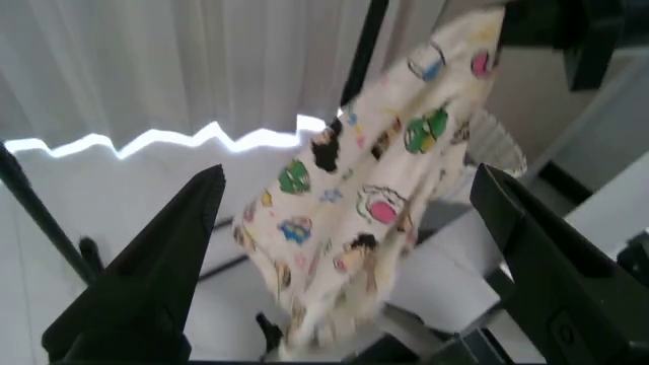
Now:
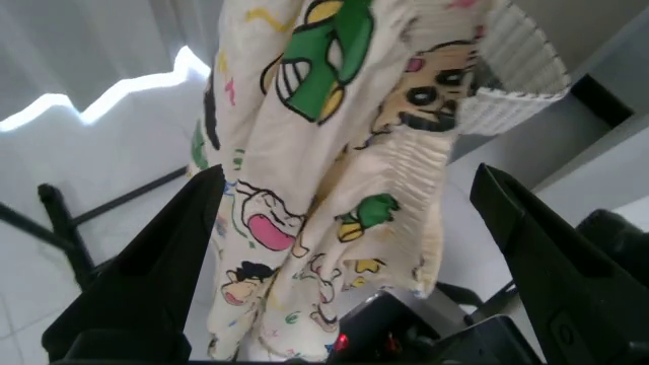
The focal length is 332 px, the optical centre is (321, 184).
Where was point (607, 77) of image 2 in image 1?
[567, 165]
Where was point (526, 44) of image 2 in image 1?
[491, 134]
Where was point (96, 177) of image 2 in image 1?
[129, 233]
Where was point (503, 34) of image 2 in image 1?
[473, 127]
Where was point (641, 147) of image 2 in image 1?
[588, 214]
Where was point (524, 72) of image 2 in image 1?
[492, 155]
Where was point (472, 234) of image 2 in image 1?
[463, 297]
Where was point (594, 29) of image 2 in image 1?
[548, 127]
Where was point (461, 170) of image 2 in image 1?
[450, 240]
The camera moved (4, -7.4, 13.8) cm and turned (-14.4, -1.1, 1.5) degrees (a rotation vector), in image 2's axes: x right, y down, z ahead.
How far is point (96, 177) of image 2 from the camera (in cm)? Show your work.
Match in image 1: (129, 233)
Lens distortion: small
With the camera's turn undone = (129, 233) rotated by (14.4, 1.1, -1.5) degrees = (139, 154)
Parallax in x = 139 - 96 = 43 px
Pixels from centre = 139 - 321 = -182 px
Depth = (focal length × move right - pixels from centre × move ahead) / parallax = (332 × 4 - (-182) × 13.8) / 43 = (1328 - (-2511.6)) / 43 = 3839.6 / 43 = 89.3 cm
